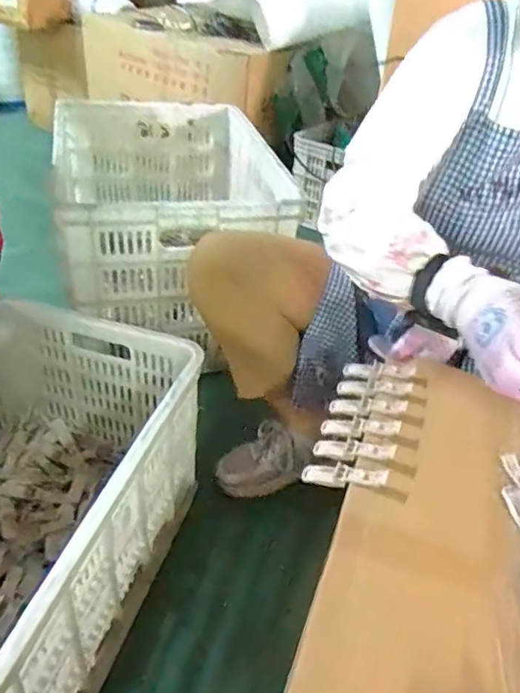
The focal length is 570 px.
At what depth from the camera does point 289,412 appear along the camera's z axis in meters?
1.023

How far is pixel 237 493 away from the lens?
1.015 m

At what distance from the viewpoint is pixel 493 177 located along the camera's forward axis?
0.762 meters

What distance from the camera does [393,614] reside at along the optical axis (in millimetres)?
509

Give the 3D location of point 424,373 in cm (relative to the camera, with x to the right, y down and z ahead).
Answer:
(23.5, 3.8, 80.5)

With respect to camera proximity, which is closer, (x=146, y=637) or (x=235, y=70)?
(x=146, y=637)

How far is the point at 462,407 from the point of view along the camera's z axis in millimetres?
746

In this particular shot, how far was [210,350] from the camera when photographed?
1.251 metres

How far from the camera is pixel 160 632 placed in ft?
2.579

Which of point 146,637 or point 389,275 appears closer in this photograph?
point 389,275

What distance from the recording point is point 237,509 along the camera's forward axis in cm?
101.1

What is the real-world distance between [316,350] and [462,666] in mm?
582

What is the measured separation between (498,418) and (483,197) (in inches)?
11.93

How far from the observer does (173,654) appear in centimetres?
78.9

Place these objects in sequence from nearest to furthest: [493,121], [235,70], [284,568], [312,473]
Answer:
1. [312,473]
2. [493,121]
3. [284,568]
4. [235,70]

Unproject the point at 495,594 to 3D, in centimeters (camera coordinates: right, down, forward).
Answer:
(22.3, 23.6, 53.0)

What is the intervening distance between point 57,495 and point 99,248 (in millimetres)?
442

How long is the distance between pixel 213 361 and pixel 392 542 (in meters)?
0.742

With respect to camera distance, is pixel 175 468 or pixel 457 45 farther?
pixel 175 468

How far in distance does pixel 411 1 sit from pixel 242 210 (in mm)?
894

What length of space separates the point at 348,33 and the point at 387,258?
4.906 feet

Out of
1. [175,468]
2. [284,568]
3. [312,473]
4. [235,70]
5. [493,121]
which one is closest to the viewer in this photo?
[312,473]

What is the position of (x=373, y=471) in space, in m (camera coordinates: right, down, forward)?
(0.127, 0.139, 0.627)
